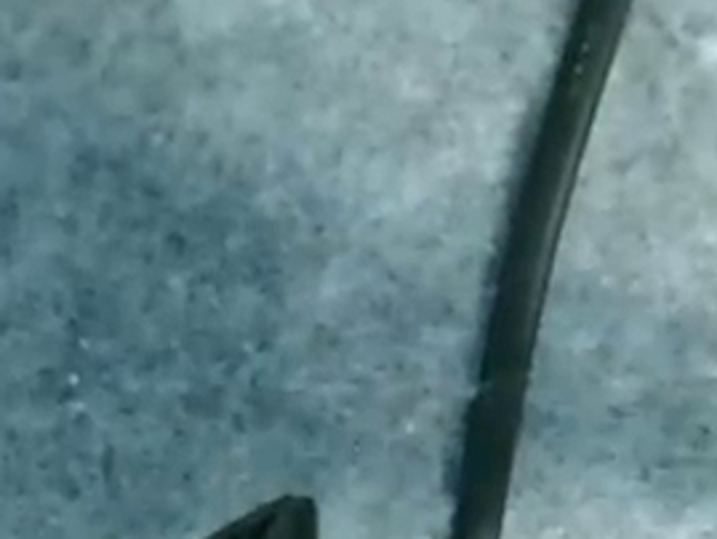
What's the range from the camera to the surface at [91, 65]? 12.8 centimetres
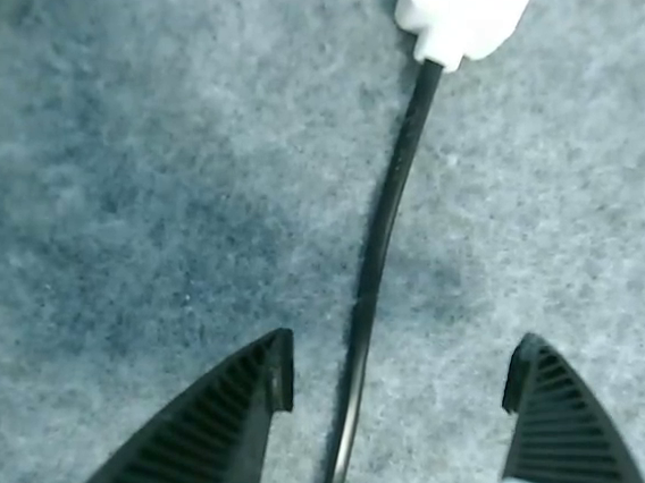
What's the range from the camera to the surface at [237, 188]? 13.1 centimetres
